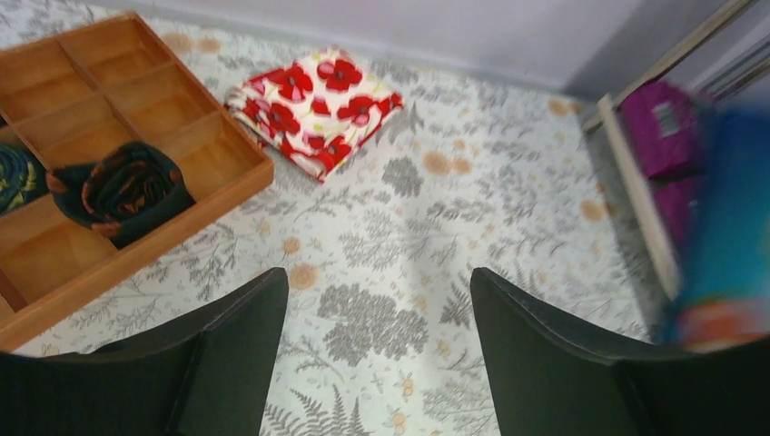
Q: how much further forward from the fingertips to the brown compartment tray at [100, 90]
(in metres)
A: 0.290
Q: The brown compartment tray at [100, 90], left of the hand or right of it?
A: left
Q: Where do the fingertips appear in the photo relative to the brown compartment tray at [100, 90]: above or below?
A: below
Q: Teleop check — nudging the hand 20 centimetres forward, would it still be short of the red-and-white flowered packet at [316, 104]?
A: yep
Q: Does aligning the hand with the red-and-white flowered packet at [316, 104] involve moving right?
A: nope
